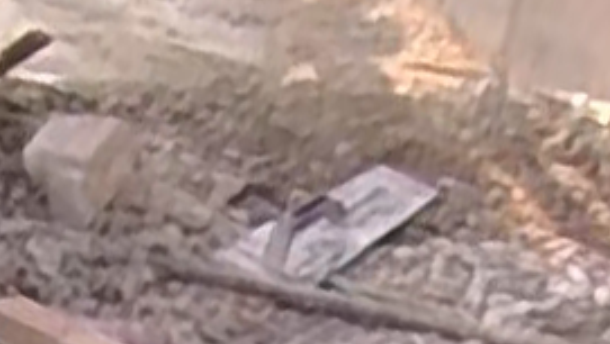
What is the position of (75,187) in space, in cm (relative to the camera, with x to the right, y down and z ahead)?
(-24.8, 1.7, 168.4)

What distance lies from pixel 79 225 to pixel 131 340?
248mm

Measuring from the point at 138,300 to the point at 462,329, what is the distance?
0.331 m

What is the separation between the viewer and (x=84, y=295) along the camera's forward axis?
61.71 inches

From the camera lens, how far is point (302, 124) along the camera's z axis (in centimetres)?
202.7

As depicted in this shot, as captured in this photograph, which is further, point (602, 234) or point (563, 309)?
point (602, 234)

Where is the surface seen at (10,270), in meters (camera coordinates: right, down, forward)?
(-0.294, 0.099, 1.558)

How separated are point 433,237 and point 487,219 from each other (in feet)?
0.273

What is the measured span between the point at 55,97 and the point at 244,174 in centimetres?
36.9

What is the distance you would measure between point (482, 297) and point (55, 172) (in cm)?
48.8

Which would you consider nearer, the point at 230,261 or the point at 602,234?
the point at 230,261

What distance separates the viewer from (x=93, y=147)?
67.88 inches

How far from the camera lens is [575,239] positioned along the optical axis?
6.099 feet

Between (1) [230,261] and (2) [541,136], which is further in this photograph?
(2) [541,136]

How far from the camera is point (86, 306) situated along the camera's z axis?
155.6cm

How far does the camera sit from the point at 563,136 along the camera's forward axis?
207.8 centimetres

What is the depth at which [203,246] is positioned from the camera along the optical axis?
5.688ft

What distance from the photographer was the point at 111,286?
5.279 feet

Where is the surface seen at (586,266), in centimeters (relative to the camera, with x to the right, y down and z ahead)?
(32.1, 10.8, 178.1)

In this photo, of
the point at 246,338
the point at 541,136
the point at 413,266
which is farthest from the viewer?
the point at 541,136

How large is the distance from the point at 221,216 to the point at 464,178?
0.326 m

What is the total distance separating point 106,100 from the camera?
2149 mm

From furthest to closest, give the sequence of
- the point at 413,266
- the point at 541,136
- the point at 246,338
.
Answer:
the point at 541,136 > the point at 413,266 > the point at 246,338
